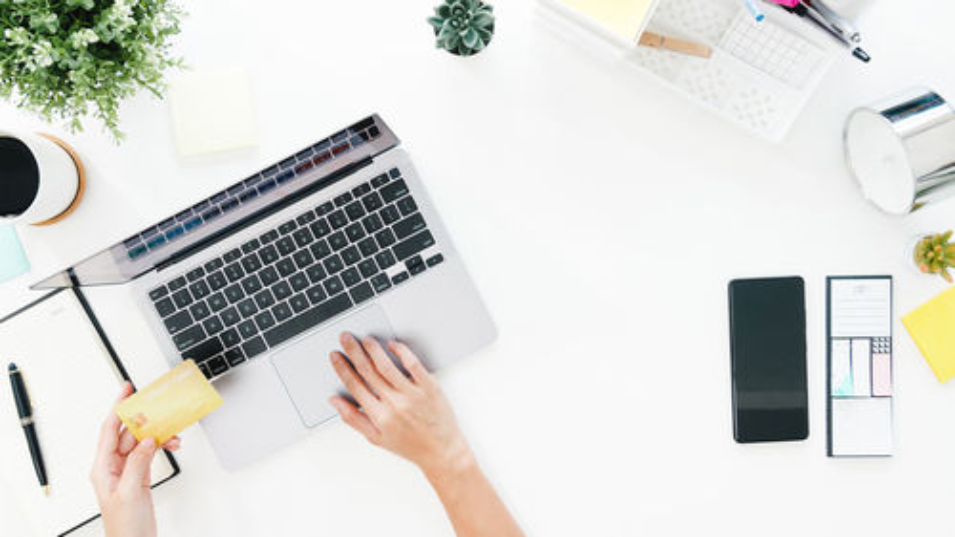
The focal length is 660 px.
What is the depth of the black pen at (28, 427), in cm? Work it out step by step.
Opposite edges: (11, 362), (46, 492)
Actual size parallel to the image plane ≈ 18.1 cm
Apparent size = √((46 − 11)² + (492 − 362)²) = 135 px
Distance = focal length × actual size ÷ apparent size = 660 × 18.1 ÷ 135 = 88.5 cm
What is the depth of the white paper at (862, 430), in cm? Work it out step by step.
Opposite edges: (830, 429), (893, 429)
Actual size parallel to the image plane ≈ 8.8 cm
Apparent size = 893 − 830 = 63 px
Distance = focal length × actual size ÷ apparent size = 660 × 8.8 ÷ 63 = 92.2 cm
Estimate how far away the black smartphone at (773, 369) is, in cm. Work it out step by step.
Opposite edges: (766, 276), (771, 442)
Actual size parallel to the image plane ≈ 23.1 cm
Apparent size = √((771 − 766)² + (442 − 276)²) = 166 px
Distance = focal length × actual size ÷ apparent size = 660 × 23.1 ÷ 166 = 91.8 cm
